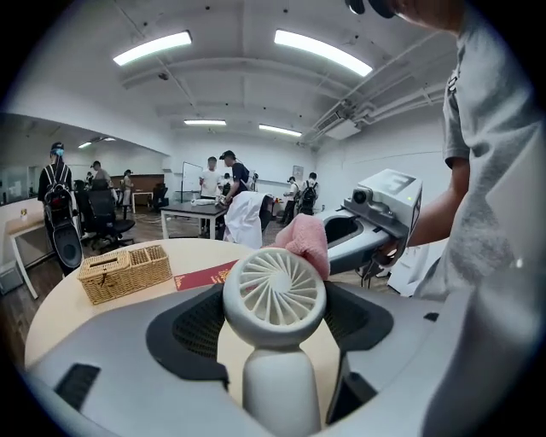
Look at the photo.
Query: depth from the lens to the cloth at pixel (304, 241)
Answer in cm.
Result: I'd say 9.8 cm.
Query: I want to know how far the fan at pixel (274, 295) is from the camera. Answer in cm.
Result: Its depth is about 7.0 cm.
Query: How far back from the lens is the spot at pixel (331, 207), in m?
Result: 3.778 m from the camera.
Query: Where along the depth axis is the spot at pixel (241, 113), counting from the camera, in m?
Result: Roughly 3.209 m from the viewpoint.
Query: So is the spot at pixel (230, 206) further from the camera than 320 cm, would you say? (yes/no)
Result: No
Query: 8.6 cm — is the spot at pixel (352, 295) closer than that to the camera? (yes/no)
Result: Yes
